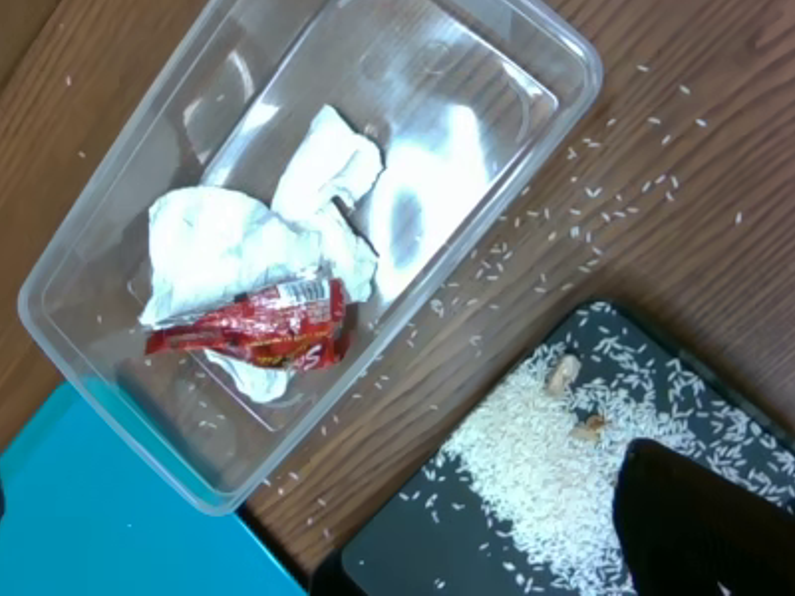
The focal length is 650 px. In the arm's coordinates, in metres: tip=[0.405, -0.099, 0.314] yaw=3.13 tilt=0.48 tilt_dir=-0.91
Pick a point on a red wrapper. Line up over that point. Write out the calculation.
Red wrapper: pixel (273, 328)
Spot straight below the gripper: (467, 262)
Error right in the image ≈ -0.118 m
Error up in the image ≈ -0.044 m
Image right, in the arm's axes = (cos(yaw), sin(yaw)) = (cos(3.13), sin(3.13)) = (-1.000, 0.012)
Image up, in the arm's axes = (-sin(yaw), cos(yaw)) = (-0.012, -1.000)
Move = error right · image right + error up · image up = -0.118 · (-1.000, 0.012) + (-0.044) · (-0.012, -1.000) = (0.119, 0.043) m
Goal = tip + move = (0.405, -0.099) + (0.119, 0.043) = (0.524, -0.056) m
Distance to move = √(0.119² + 0.043²) = 0.127 m
Lined up to begin with (within 0.02 m)? 0.127 ≥ 0.02, so no
